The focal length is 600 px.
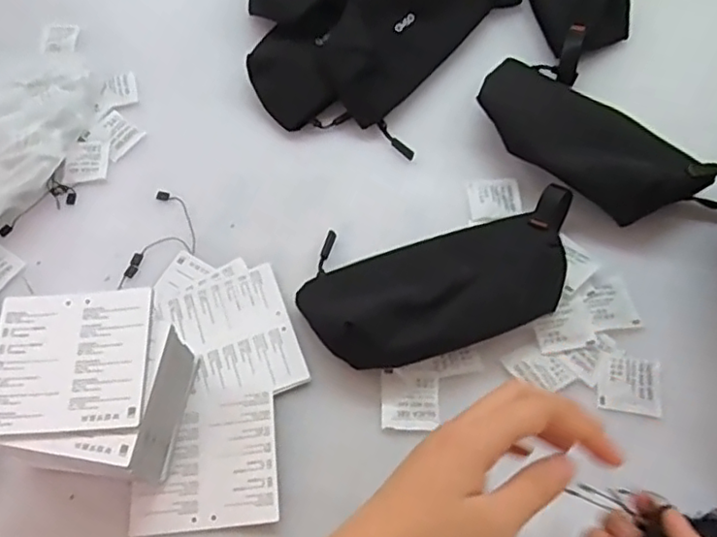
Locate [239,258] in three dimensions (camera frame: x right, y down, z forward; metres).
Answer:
(-0.095, -0.008, 0.476)

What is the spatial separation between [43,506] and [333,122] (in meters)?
0.378

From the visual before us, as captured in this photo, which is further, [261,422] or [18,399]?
[261,422]

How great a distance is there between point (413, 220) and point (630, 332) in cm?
17.9

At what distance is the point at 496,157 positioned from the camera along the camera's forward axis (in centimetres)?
52.5

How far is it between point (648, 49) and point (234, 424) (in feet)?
1.645

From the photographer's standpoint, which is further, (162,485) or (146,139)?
(146,139)

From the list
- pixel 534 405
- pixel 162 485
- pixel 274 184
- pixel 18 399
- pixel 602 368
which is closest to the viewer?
pixel 534 405

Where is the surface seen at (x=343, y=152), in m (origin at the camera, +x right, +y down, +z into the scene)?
(-0.013, -0.101, 0.528)

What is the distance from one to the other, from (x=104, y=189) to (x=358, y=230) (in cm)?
22.6

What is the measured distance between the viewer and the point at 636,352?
1.450 ft

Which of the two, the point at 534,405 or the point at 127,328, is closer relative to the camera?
the point at 534,405

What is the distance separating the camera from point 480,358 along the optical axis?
1.428ft

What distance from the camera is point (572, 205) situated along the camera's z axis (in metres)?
0.491

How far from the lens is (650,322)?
45.3 cm

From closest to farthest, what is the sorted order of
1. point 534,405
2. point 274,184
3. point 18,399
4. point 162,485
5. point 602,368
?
point 534,405 → point 18,399 → point 162,485 → point 602,368 → point 274,184

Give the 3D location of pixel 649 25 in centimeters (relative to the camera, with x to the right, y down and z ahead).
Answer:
(27.7, -23.2, 59.6)

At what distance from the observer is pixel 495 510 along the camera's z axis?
10.62 inches

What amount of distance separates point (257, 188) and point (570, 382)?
11.33 inches

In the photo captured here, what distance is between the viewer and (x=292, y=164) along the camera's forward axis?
52.4 cm

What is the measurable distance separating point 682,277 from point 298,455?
31.5 cm

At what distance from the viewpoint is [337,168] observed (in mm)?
520

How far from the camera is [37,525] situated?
0.388m
